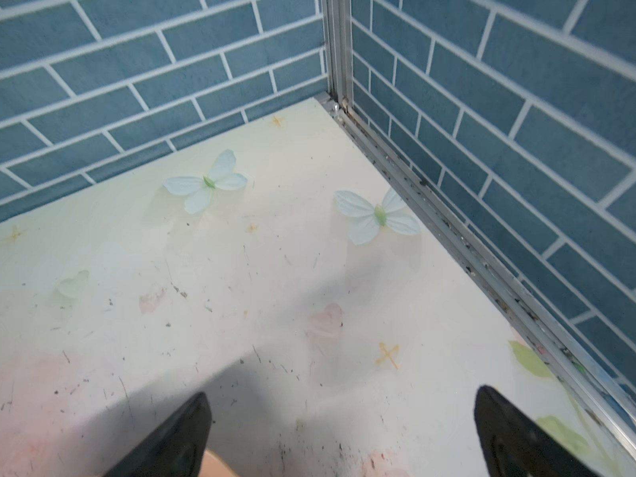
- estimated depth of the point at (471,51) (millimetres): 252
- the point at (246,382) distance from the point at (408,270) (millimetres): 195
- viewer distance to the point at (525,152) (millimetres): 241
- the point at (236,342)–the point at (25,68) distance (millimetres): 373
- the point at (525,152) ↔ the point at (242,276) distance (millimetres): 312
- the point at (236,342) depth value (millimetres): 274
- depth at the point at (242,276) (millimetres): 313
